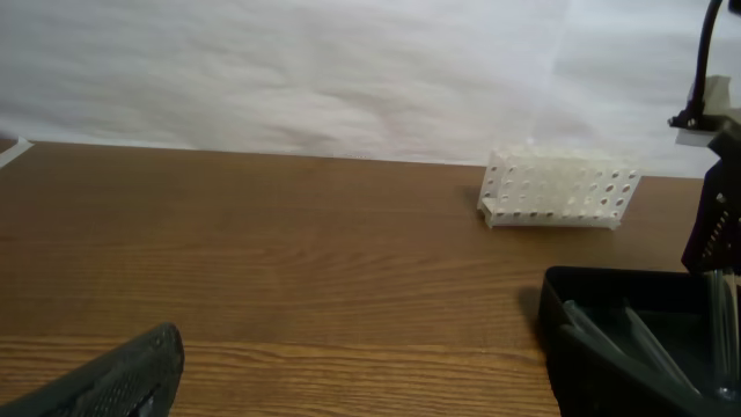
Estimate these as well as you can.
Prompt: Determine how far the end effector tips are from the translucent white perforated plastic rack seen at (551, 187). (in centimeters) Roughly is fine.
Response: 43

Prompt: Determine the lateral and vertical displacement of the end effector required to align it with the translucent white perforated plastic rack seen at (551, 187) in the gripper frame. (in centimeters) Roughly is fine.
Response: right: 22 and down: 10

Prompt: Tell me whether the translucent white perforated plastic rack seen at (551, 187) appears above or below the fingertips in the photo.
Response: above

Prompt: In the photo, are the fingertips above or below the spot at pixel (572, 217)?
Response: below

